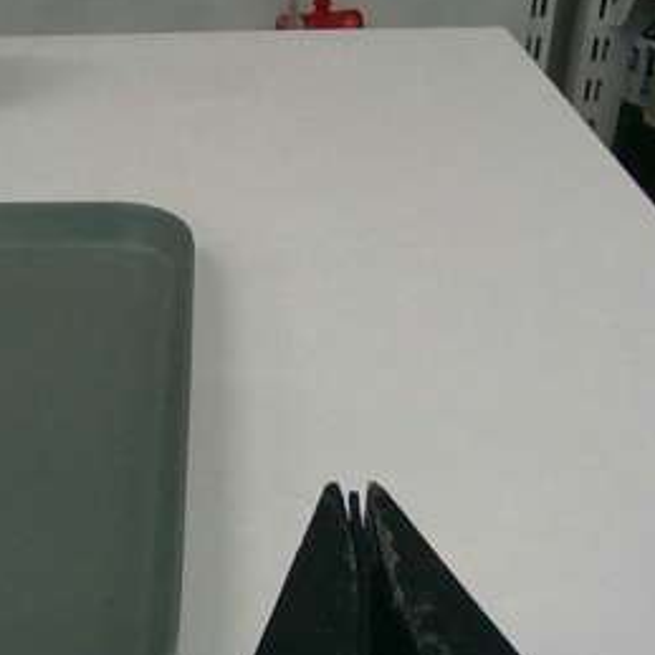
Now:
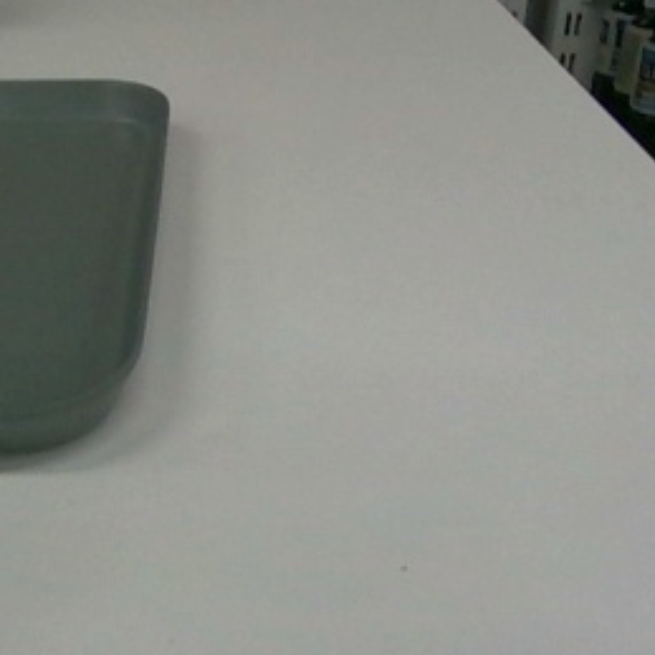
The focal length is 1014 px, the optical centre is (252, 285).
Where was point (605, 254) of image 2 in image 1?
out of view
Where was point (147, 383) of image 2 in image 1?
[184, 654]
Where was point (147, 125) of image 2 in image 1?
[168, 256]
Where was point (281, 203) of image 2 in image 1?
[324, 365]
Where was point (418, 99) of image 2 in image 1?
[465, 209]
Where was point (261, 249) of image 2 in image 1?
[305, 436]
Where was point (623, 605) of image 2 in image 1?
out of view
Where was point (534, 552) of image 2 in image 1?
out of view
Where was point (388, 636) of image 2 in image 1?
out of view
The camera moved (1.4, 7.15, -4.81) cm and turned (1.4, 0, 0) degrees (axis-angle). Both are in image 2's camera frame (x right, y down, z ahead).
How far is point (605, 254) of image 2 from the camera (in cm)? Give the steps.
Same point in image 1: out of view, so can't triangulate
Depth ≈ 37.7 cm
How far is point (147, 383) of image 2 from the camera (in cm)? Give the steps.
Same point in image 1: (184, 654)
Lens distortion: small
Corrected for the turn = (184, 654) rotated by (-1.4, 0, 0) degrees = (183, 682)
Parallax in y = 682 − 383 = 299 px
Pixels from centre = 682 − 285 = 397 px
Depth = (focal length × move down − pixels from centre × move ahead) / parallax = (1014 × 7.15 − 397 × (-4.81)) / 299 = (7250.1 − (-1909.57)) / 299 = 9159.67 / 299 = 30.6 cm
